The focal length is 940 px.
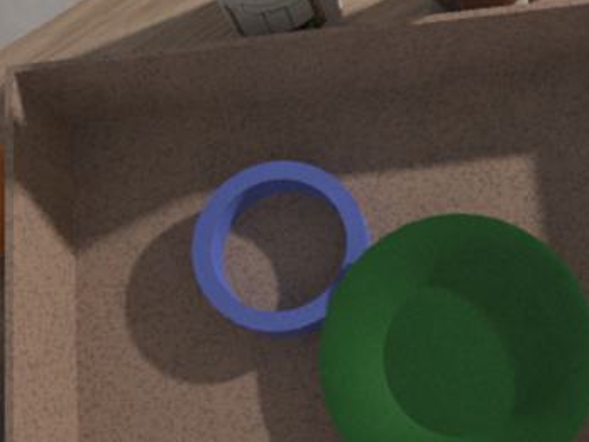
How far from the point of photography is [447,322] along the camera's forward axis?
0.491m

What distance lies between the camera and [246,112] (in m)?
0.579

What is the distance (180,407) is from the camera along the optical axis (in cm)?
53.7

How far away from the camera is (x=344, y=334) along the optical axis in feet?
1.660

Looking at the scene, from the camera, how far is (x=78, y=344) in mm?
559

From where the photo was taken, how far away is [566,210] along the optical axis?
20.58 inches

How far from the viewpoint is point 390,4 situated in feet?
1.917

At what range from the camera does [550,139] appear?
1.759 feet
